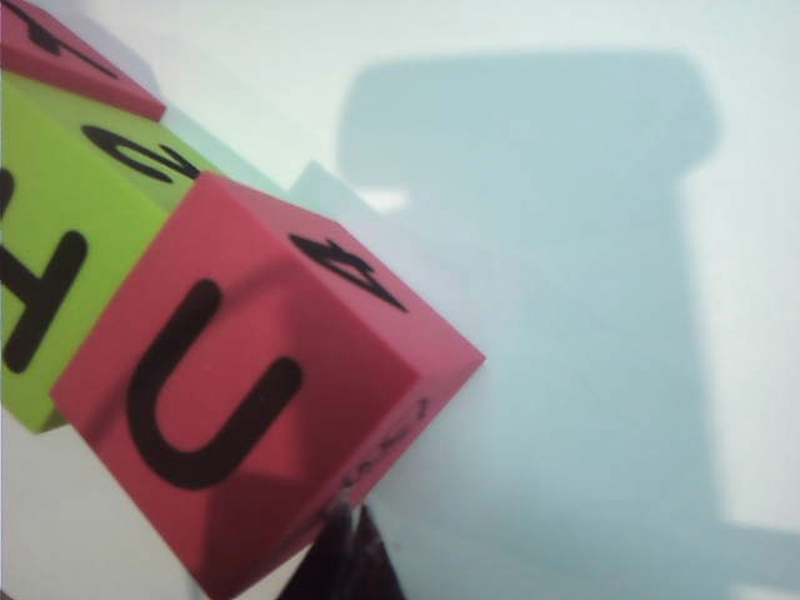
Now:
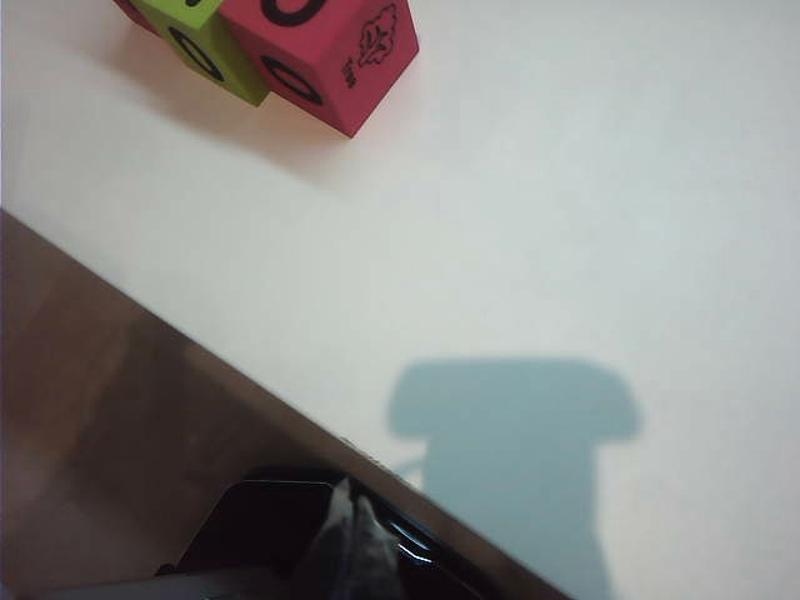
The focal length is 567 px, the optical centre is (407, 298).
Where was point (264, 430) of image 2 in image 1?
hidden
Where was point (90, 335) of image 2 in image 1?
hidden
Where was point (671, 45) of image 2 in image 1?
out of view
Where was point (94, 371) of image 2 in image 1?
hidden
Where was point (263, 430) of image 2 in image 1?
hidden
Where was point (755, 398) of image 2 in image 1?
out of view
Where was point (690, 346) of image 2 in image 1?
out of view
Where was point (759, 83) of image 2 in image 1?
out of view
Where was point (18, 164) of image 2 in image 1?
out of view
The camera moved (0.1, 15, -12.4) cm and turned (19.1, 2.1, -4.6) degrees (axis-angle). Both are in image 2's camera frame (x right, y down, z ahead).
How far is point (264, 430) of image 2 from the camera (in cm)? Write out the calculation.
In image 1: hidden, so can't triangulate
Depth ≈ 101.7 cm
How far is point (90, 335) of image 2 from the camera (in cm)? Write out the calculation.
In image 1: hidden, so can't triangulate
Depth ≈ 116.0 cm
